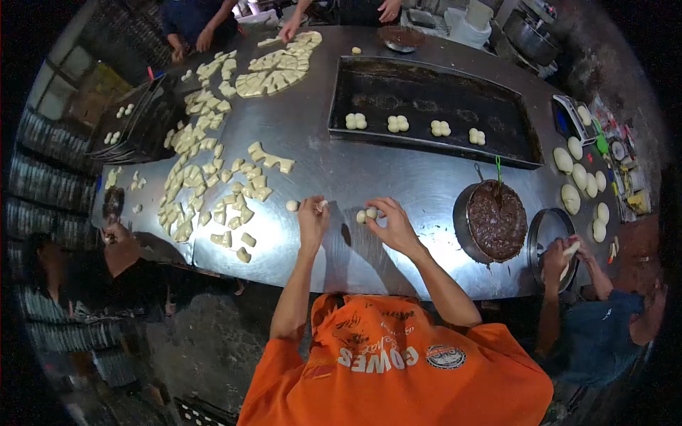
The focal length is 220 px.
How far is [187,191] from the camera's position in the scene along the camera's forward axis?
0.639 m

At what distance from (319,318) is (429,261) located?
0.288m

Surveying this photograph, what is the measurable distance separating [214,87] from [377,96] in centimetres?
72.5

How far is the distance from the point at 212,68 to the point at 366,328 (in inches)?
49.94

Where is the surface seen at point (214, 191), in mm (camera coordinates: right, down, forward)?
(-426, -88, 639)

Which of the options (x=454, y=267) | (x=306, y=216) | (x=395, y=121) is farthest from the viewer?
(x=395, y=121)

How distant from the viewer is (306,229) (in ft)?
1.644

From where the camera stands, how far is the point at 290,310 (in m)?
0.415

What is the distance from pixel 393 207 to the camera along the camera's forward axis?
44.4 centimetres

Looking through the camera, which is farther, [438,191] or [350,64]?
[350,64]

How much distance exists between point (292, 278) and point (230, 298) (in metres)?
1.200

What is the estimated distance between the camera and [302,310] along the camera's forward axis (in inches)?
17.22

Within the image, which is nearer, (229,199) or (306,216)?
(306,216)

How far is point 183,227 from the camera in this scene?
2.004ft

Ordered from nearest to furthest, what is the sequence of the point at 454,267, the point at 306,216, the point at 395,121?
the point at 306,216 → the point at 454,267 → the point at 395,121

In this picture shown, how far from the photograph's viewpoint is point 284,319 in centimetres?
39.6

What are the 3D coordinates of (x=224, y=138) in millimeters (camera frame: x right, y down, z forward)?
(-432, -290, 677)

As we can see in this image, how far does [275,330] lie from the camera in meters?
0.381

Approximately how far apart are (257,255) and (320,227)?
229 mm

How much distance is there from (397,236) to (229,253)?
0.488 metres

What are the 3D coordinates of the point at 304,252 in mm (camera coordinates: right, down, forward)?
(-85, 77, 479)

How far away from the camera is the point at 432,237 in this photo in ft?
1.908

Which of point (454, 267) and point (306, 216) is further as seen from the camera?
point (454, 267)
